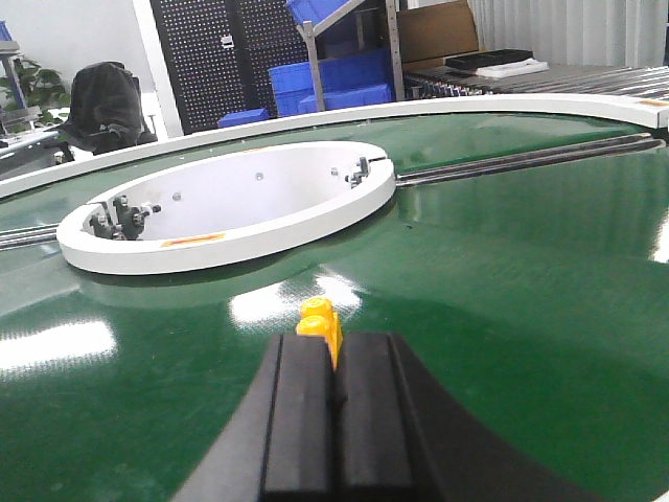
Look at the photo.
How far away from the viewer does the point at column 238, row 222 sit? (in feet) Number only. 4.1
Give the depth of the brick relative to the camera. (in feet) Number only. 1.3
Find the depth of the point at column 177, row 175. (in feet) Number only. 3.9
